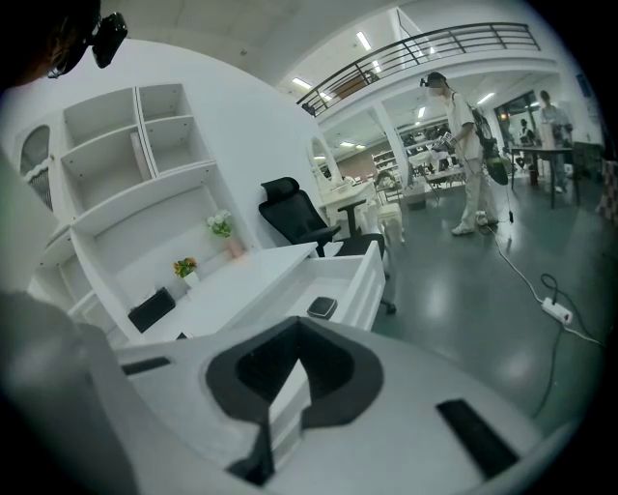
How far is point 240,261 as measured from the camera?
70.2 centimetres

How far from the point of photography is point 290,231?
3.366 feet

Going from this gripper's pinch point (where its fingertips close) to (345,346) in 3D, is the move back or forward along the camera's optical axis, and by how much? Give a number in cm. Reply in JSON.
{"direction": "back", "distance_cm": 4.2}

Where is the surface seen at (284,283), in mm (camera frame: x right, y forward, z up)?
(-64, 506, -130)

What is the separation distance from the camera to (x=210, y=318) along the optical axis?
309 millimetres

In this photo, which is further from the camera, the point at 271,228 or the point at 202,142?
the point at 271,228

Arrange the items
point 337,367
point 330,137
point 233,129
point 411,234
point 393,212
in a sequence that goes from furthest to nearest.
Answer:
point 330,137 > point 411,234 > point 393,212 > point 233,129 > point 337,367

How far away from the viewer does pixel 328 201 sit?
1.598 meters

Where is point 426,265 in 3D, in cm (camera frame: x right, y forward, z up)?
(115.2, 110.8, -16.9)

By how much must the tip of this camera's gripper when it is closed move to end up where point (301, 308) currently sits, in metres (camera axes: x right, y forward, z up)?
(0.005, 0.310, -0.132)

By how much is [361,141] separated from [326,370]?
5.429 meters

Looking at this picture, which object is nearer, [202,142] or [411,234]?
[202,142]

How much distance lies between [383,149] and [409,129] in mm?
1013

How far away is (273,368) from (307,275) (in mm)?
489

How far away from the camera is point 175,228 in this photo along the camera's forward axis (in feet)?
2.084

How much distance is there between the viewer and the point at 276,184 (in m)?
1.058

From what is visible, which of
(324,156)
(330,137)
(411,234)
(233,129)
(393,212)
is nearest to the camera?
(233,129)

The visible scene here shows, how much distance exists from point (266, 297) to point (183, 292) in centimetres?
55.5

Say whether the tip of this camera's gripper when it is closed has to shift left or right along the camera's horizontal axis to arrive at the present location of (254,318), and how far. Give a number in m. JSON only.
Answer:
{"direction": "left", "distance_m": 0.140}

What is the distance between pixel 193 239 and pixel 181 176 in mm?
345

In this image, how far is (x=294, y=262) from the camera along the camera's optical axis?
16.84 inches

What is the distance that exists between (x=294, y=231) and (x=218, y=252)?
1.717 feet

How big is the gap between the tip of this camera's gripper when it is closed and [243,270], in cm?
51.4

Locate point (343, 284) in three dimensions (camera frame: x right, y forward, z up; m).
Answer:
(0.129, 0.442, -0.118)

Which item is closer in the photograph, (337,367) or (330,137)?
(337,367)

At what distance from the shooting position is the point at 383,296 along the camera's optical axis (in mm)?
1055

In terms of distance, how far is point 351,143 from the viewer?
3959 millimetres
